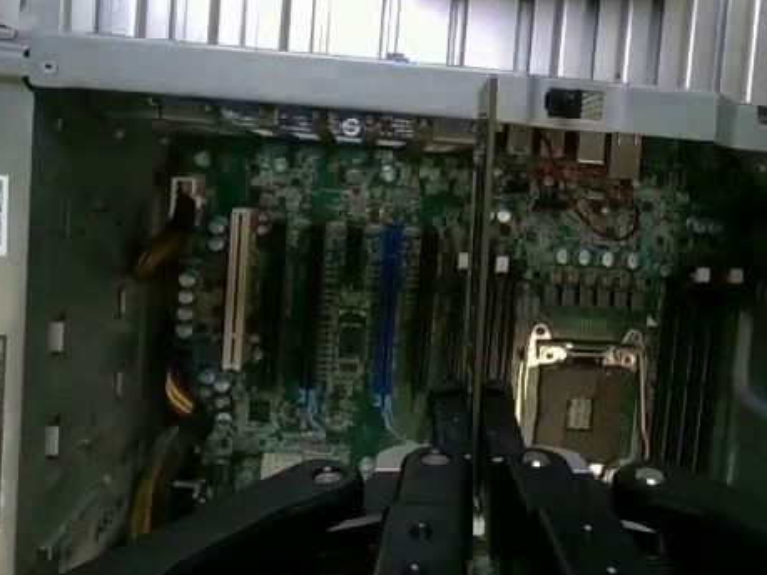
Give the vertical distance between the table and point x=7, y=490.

15.1 centimetres

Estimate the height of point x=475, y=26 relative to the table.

0.0 centimetres

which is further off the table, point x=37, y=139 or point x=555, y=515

Point x=555, y=515

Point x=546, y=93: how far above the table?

16.2 centimetres

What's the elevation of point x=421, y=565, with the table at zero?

29.6 centimetres

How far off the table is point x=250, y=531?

28.6 centimetres

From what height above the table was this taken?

37.4 centimetres

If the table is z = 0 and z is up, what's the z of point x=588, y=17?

0.0 centimetres

